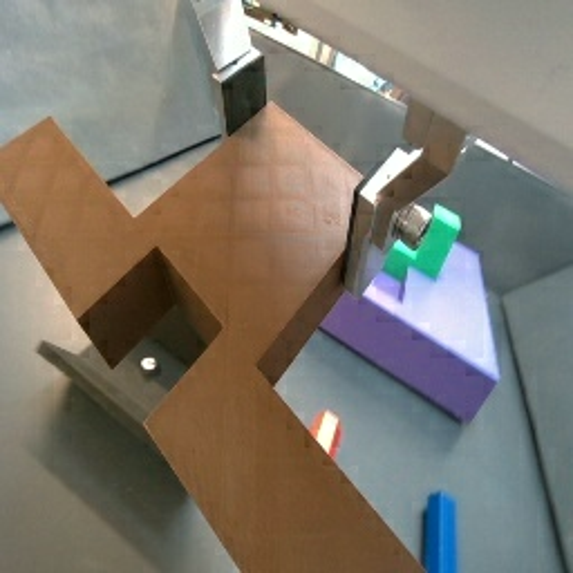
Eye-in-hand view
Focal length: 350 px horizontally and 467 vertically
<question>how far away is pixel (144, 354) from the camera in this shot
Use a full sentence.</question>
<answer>The distance from the camera to pixel (144, 354) is 11.2 inches.</answer>
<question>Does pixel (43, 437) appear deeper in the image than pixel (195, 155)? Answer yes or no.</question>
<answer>No.</answer>
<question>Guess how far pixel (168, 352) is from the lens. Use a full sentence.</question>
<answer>Pixel (168, 352) has a depth from the camera of 11.6 inches.</answer>
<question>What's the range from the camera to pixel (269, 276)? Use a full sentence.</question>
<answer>Pixel (269, 276) sits 4.7 inches from the camera.</answer>
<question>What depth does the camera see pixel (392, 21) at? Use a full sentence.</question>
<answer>In camera coordinates, pixel (392, 21) has a depth of 2.7 inches.</answer>
